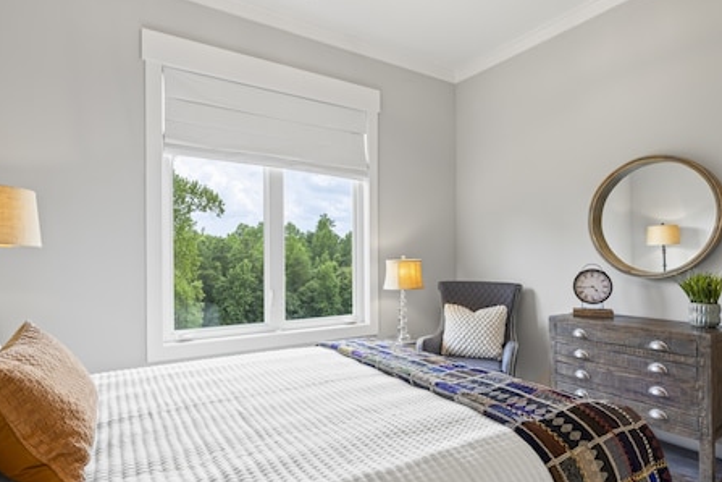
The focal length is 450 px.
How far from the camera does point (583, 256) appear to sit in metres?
3.04

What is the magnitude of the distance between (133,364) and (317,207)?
1629 millimetres

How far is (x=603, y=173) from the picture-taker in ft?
9.68

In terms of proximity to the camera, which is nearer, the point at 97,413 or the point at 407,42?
the point at 97,413

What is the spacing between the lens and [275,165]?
10.5ft

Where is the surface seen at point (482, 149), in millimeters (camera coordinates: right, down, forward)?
(1041, -781, 3818)

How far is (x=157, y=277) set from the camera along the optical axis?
2.70 metres

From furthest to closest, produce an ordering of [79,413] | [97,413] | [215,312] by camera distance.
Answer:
1. [215,312]
2. [97,413]
3. [79,413]

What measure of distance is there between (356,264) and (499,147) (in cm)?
152

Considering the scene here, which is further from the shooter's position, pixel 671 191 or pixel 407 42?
pixel 407 42

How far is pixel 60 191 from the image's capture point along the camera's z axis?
2456 millimetres

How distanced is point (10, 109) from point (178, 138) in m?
0.82

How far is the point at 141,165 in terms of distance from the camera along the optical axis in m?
2.69

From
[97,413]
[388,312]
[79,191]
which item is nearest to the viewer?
[97,413]

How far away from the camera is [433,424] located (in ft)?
4.13

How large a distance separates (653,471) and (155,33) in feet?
10.3

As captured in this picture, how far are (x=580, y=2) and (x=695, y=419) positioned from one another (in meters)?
2.60

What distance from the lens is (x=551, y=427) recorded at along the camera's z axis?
1.21 m

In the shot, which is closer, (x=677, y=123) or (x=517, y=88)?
(x=677, y=123)

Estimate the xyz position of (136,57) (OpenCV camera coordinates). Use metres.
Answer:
(-1.32, -1.08, 2.68)

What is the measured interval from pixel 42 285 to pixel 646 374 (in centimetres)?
319

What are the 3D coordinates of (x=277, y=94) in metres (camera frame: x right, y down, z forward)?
(-0.59, -1.03, 3.17)

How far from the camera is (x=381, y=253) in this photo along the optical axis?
143 inches
